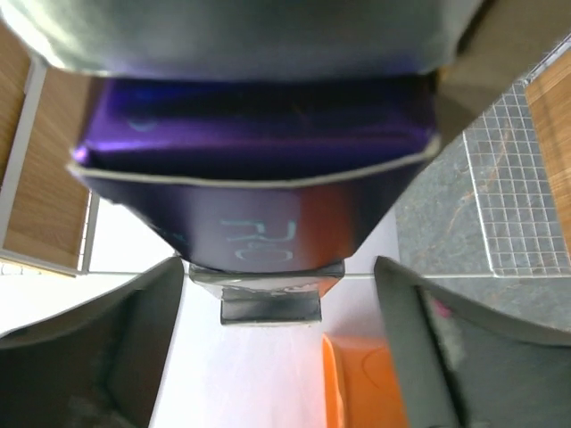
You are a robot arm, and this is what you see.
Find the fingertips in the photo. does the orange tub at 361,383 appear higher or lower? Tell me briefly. The orange tub at 361,383 is lower in the photo.
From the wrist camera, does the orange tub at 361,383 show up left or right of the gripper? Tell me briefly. Right, that's it.
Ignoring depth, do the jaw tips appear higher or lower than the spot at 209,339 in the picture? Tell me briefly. In the picture, the jaw tips appear higher than the spot at 209,339.
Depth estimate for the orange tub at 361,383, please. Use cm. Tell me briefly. The camera is 46.8 centimetres from the orange tub at 361,383.
